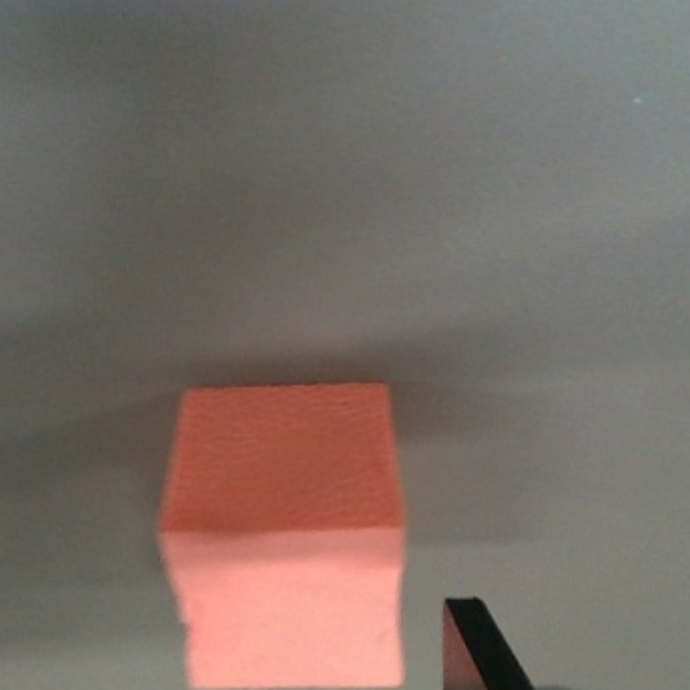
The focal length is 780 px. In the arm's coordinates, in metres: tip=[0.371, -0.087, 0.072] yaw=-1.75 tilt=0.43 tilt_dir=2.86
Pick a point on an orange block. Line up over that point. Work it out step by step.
Orange block: at (283, 520)
Going straight down, the gripper lands at: (244, 369)
Offset right in the image ≈ 0.013 m
Offset up in the image ≈ -0.005 m
Image right, in the arm's axes = (cos(yaw), sin(yaw)) = (cos(-1.75), sin(-1.75)) = (-0.178, -0.984)
Image up, in the arm's axes = (-sin(yaw), cos(yaw)) = (0.984, -0.178)
Move = offset right × image right + offset up × image up = 0.013 × (-0.178, -0.984) + (-0.005) × (0.984, -0.178) = (-0.007, -0.012) m
Goal = tip + move = (0.371, -0.087) + (-0.007, -0.012) = (0.364, -0.099) m
Length of the move = √((-0.007)² + (-0.012)²) = 0.014 m
Already lined up (within 0.02 m)? 0.014 < 0.02, so yes
